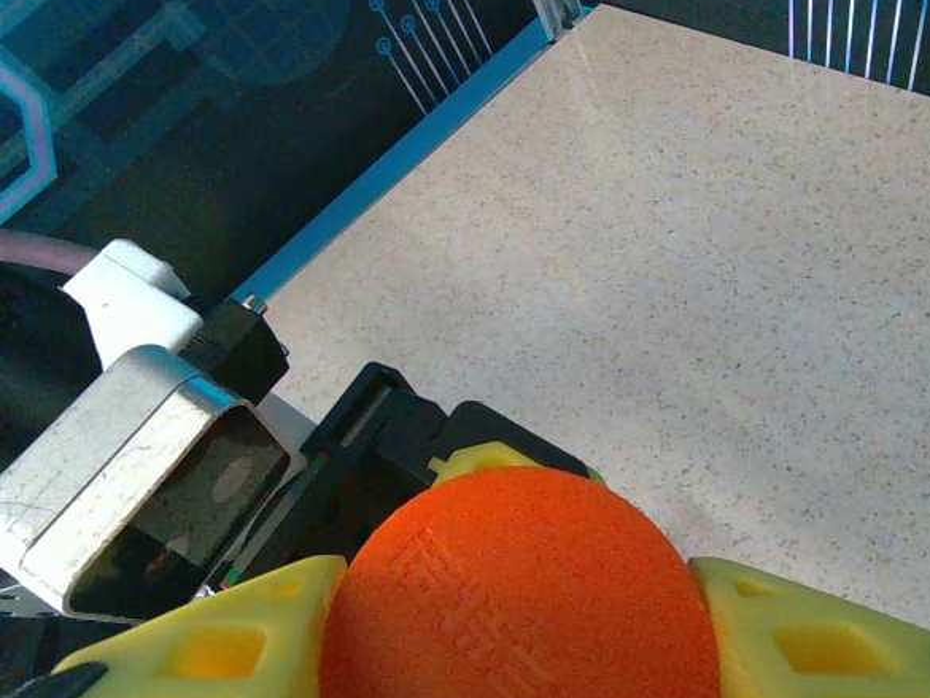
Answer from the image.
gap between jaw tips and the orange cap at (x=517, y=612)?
1.8 cm

